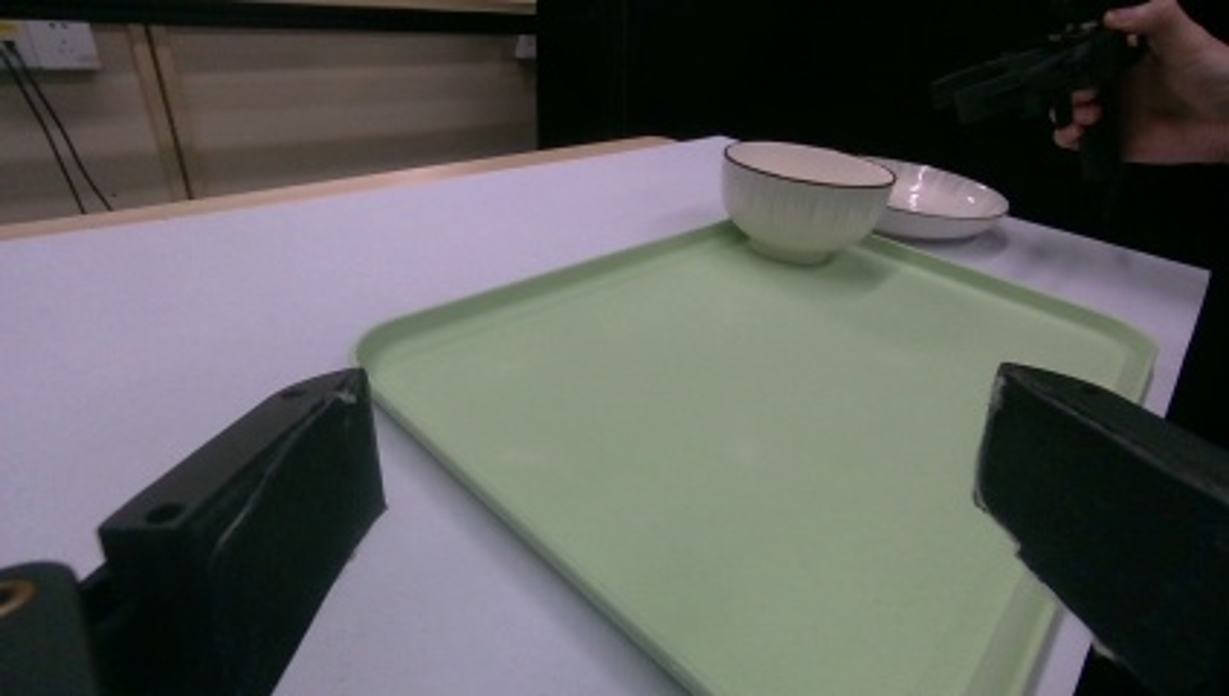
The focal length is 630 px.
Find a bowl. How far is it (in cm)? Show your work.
Position in the image: (804, 198)
Edge pixels: (724, 188), (880, 220)
Size in pixels = sqrt((880 - 724)^2 + (220 - 188)^2) = 159 px
Actual size: about 10.2 cm
Distance from the camera = focal length * actual size / size in pixels = 630 * 10.2 / 159 = 40.4 cm
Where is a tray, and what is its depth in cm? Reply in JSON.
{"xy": [755, 436], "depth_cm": 26.5}
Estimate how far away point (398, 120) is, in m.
1.648
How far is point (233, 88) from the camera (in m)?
1.364
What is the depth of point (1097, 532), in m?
0.070
